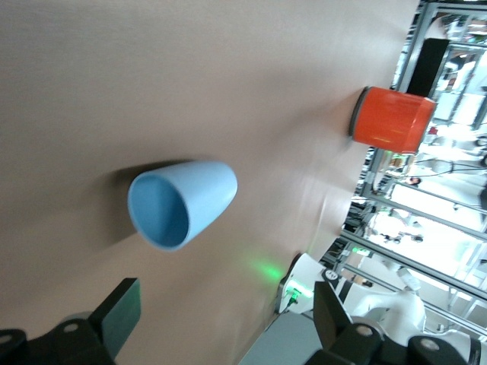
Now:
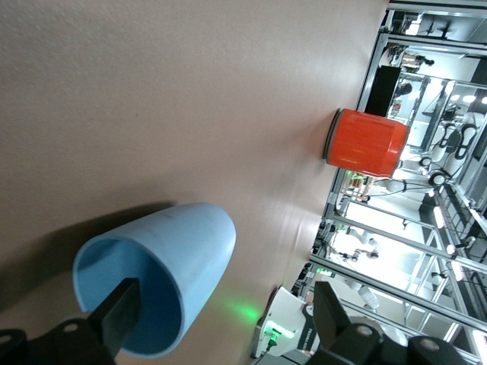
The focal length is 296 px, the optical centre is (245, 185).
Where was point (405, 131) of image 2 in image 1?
[431, 107]
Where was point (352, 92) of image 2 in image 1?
[384, 69]
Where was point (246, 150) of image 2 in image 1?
[257, 125]
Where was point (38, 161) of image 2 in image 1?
[106, 128]
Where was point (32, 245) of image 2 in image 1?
[104, 178]
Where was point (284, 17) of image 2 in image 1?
[289, 13]
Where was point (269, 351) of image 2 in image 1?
[290, 308]
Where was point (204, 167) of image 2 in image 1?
[218, 137]
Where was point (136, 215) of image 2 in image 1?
[166, 168]
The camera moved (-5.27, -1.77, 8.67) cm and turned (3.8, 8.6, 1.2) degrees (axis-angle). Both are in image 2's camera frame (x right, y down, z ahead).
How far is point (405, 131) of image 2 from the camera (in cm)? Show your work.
Match in image 1: (431, 107)
Lens distortion: small
With the camera's turn undone = (431, 107) rotated by (-3.8, -8.6, -1.2) degrees = (371, 130)
Disparity in x = 371 - 405 = -34 px
Pixels from centre = 371 - 245 = 126 px
Depth = (focal length * move right - pixels from centre * move ahead) / disparity = (296 * (-5.27) - 126 * 8.67) / (-34) = (-1559.92 - 1092.42) / (-34) = -2652.34 / (-34) = 78.0 cm
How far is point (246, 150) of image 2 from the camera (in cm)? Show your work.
Match in image 1: (257, 125)
Lens distortion: small
With the camera's turn undone = (257, 125) rotated by (-3.8, -8.6, -1.2) degrees = (211, 145)
Disparity in x = 211 - 246 = -35 px
Pixels from centre = 211 - 245 = -34 px
Depth = (focal length * move right - pixels from centre * move ahead) / disparity = (296 * (-5.27) - (-34) * 8.67) / (-35) = (-1559.92 - (-294.78)) / (-35) = -1265.14 / (-35) = 36.1 cm
